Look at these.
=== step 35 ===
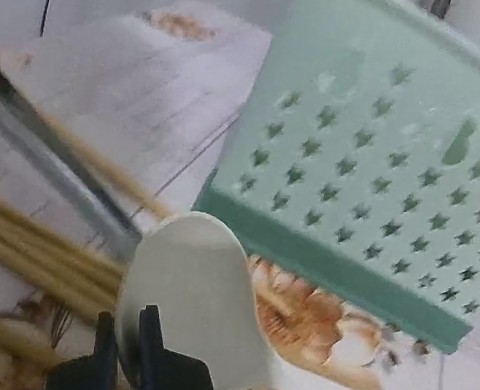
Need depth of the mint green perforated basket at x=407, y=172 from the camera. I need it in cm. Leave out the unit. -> 19.8
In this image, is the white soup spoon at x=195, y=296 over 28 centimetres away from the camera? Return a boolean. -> false
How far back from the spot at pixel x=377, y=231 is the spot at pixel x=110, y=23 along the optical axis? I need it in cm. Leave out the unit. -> 19.5
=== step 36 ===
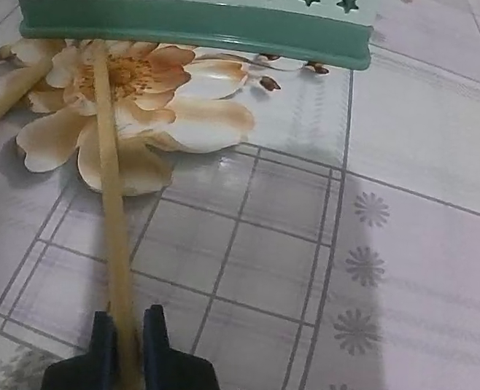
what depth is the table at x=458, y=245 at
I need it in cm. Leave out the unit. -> 16.1
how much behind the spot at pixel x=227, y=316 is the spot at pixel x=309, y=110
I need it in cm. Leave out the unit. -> 6.1
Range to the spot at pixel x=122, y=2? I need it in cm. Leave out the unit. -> 19.9
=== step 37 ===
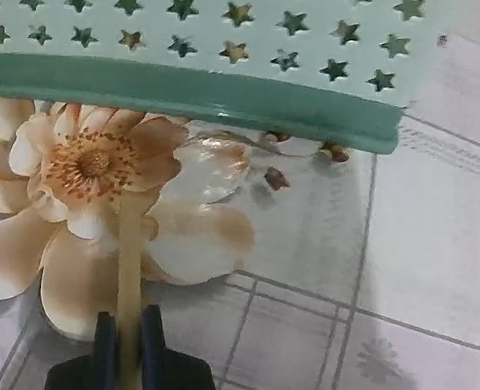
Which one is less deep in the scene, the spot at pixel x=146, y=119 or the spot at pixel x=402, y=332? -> spot at pixel x=402, y=332
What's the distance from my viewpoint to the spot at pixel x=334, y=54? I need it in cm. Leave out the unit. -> 15.3
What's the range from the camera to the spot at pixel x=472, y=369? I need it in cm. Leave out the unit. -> 13.7
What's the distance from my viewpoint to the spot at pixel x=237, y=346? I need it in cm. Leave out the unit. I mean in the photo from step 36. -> 12.9
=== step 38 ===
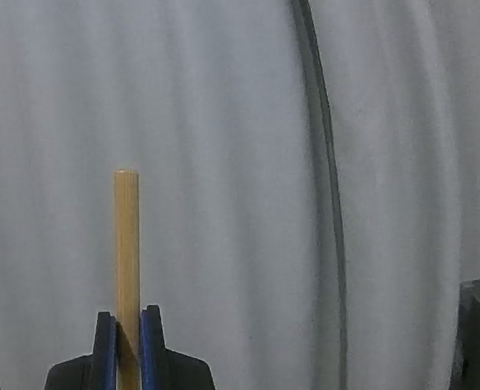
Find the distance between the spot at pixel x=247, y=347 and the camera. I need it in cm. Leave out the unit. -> 99.9
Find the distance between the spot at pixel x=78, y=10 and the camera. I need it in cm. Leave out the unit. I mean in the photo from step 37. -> 14.5
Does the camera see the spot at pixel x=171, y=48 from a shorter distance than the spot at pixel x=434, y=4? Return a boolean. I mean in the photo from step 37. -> false
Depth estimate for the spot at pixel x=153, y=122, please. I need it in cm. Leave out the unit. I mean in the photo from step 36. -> 17.9
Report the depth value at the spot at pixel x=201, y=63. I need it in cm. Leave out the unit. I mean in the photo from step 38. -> 94.0
